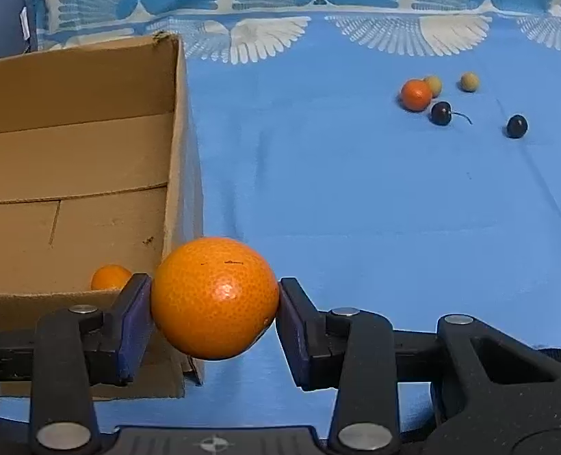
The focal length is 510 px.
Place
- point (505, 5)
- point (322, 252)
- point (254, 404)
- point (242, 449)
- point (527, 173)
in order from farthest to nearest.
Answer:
point (505, 5), point (527, 173), point (322, 252), point (254, 404), point (242, 449)

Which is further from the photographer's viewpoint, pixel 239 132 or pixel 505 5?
pixel 505 5

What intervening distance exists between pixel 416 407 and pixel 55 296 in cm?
25.3

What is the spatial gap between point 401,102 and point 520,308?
317 mm

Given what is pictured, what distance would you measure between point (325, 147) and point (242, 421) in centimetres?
32.5

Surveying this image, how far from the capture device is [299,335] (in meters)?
0.106

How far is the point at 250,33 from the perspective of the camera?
75.1 centimetres

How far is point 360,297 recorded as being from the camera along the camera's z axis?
433 mm

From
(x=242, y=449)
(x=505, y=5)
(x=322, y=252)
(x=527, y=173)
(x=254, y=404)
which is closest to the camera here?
(x=242, y=449)

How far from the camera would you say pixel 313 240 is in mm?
482

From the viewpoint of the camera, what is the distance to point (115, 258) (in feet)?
1.447

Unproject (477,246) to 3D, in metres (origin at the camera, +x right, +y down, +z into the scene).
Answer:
(0.187, 0.022, 0.462)

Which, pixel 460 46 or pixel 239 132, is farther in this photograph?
pixel 460 46

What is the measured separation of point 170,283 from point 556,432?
9.8 cm

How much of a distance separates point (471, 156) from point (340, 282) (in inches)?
9.08

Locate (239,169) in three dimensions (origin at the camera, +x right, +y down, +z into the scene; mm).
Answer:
(-45, -63, 560)

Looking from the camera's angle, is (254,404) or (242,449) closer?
(242,449)

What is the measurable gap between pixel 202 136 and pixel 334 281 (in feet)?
0.873

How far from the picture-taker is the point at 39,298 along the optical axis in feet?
0.916

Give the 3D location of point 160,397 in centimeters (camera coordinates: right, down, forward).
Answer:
(-9.0, 13.5, 37.7)

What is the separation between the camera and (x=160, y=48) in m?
0.522

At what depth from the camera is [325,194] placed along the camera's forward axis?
52.3cm

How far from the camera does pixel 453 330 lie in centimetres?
9.4
